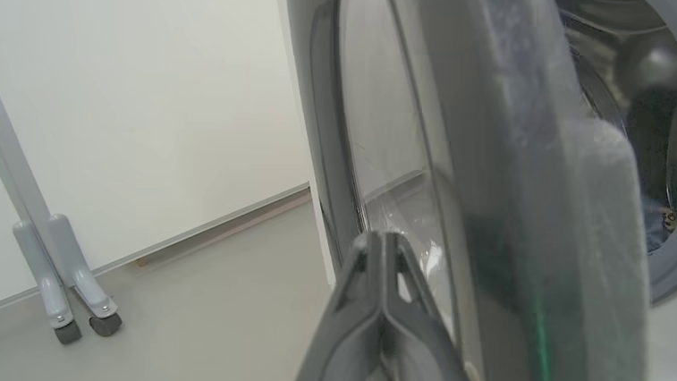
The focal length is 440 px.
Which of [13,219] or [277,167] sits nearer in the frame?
[13,219]

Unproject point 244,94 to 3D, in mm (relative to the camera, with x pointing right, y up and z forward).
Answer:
(-265, 269, 1269)

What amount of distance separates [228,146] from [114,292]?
0.479m

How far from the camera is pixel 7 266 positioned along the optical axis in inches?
43.17

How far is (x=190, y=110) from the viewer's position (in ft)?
3.992

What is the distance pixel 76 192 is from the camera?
3.750ft

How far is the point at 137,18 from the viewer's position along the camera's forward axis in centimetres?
110.6

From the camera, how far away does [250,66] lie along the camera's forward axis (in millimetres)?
1258

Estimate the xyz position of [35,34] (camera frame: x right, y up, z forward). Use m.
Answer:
(-0.678, 0.349, 1.020)

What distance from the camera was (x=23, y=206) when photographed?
3.577ft

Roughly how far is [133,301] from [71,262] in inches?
9.87

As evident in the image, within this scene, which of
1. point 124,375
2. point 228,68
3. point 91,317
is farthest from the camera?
point 228,68

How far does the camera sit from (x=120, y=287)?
3.636ft

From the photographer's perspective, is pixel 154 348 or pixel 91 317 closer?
pixel 154 348

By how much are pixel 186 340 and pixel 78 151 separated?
0.571m

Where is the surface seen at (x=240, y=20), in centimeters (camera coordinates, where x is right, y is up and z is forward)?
(-26.4, 45.5, 121.3)

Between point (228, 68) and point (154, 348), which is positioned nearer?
point (154, 348)

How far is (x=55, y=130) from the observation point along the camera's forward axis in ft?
3.563

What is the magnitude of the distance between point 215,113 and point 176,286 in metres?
0.478

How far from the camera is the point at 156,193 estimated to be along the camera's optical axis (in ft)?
4.046

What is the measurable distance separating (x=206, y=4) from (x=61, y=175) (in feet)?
1.837

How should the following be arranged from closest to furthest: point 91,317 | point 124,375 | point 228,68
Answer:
1. point 124,375
2. point 91,317
3. point 228,68

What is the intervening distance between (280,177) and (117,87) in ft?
1.633
